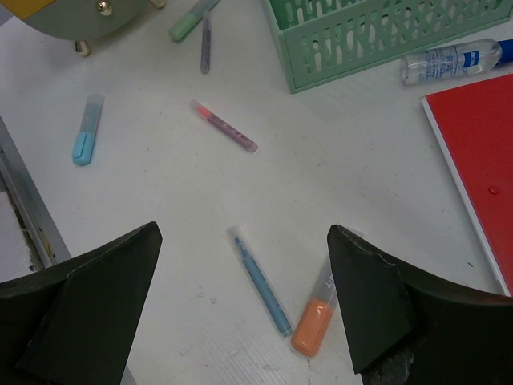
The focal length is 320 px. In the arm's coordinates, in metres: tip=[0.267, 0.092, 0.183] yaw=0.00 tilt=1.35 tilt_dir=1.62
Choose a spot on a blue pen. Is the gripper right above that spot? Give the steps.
Blue pen: at (241, 248)
Going straight down, the gripper lands at: (291, 290)
Gap right in the picture ~ -0.049 m
Gap up in the picture ~ 0.044 m
Picture right, in the arm's axes = (cos(yaw), sin(yaw)) = (cos(0.00), sin(0.00)) = (1.000, 0.000)
Picture up, in the arm's axes = (-sin(yaw), cos(yaw)) = (0.000, 1.000)
Move = gap right * picture right + gap up * picture up = -0.049 * (1.000, 0.000) + 0.044 * (0.000, 1.000) = (-0.049, 0.044) m
Target = tip + move = (0.267, 0.092) + (-0.049, 0.044) = (0.218, 0.136) m
Length of the move = sqrt((-0.049)**2 + 0.044**2) = 0.066 m
Lined up (within 0.02 m)? 0.066 >= 0.02, so no
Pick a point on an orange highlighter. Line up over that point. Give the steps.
Orange highlighter: at (310, 330)
Going straight down, the gripper lands at: (291, 290)
Gap right in the picture ~ 0.017 m
Gap up in the picture ~ -0.036 m
Picture right, in the arm's axes = (cos(yaw), sin(yaw)) = (cos(0.00), sin(0.00)) = (1.000, 0.000)
Picture up, in the arm's axes = (-sin(yaw), cos(yaw)) = (0.000, 1.000)
Move = gap right * picture right + gap up * picture up = 0.017 * (1.000, 0.000) + (-0.036) * (0.000, 1.000) = (0.017, -0.036) m
Target = tip + move = (0.267, 0.092) + (0.017, -0.036) = (0.284, 0.056) m
Length of the move = sqrt(0.017**2 + (-0.036)**2) = 0.040 m
Already lined up (within 0.02 m)? 0.040 >= 0.02, so no
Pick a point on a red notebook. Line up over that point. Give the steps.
Red notebook: at (470, 116)
Going straight down, the gripper lands at: (291, 290)
Gap right in the picture ~ 0.184 m
Gap up in the picture ~ 0.151 m
Picture right, in the arm's axes = (cos(yaw), sin(yaw)) = (cos(0.00), sin(0.00)) = (1.000, 0.000)
Picture up, in the arm's axes = (-sin(yaw), cos(yaw)) = (0.000, 1.000)
Move = gap right * picture right + gap up * picture up = 0.184 * (1.000, 0.000) + 0.151 * (0.000, 1.000) = (0.184, 0.151) m
Target = tip + move = (0.267, 0.092) + (0.184, 0.151) = (0.451, 0.243) m
Length of the move = sqrt(0.184**2 + 0.151**2) = 0.238 m
Already lined up (within 0.02 m)? 0.238 >= 0.02, so no
